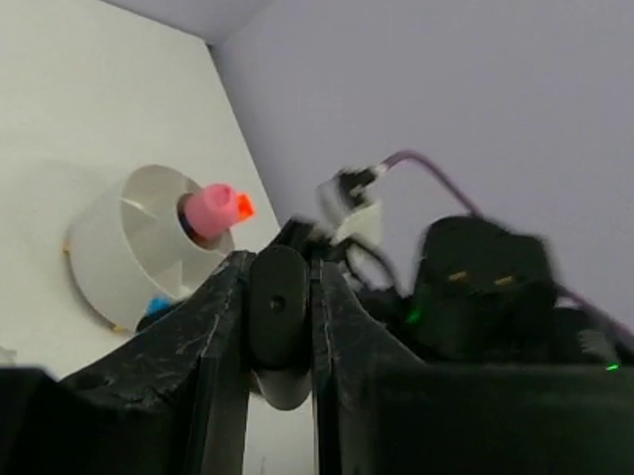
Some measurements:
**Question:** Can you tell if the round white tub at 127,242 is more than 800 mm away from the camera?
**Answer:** no

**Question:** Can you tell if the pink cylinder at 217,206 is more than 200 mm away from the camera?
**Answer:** yes

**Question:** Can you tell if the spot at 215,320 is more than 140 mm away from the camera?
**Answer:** no

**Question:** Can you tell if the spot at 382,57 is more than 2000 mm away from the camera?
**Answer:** no

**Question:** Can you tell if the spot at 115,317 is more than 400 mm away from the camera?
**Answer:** yes

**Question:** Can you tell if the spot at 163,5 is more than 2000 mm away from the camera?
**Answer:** no

